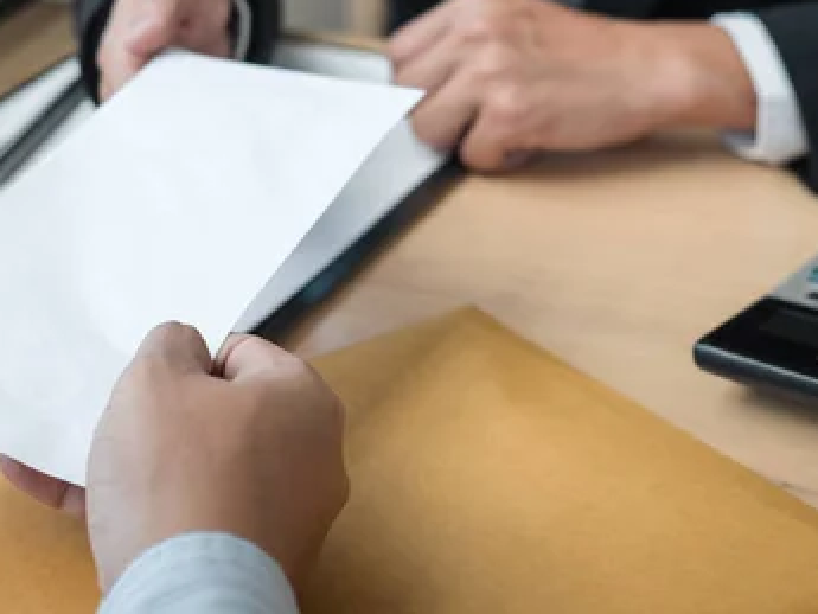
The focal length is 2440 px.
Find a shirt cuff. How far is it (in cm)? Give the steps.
Pixel: (769, 96)
Edges: (745, 15), (783, 164)
Size in the image = sqrt((783 - 745)**2 + (164 - 15)**2) = 154 px
True size ~ 6.0 cm
Distance = focal length * true size / size in the image = 2440 * 6.0 / 154 = 95.1 cm
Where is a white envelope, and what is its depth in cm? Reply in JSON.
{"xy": [112, 254], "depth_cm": 80.5}
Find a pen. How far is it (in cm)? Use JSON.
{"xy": [29, 141], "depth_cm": 96.5}
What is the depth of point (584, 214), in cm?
91.5
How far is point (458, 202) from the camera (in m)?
0.925
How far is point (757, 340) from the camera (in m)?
0.804
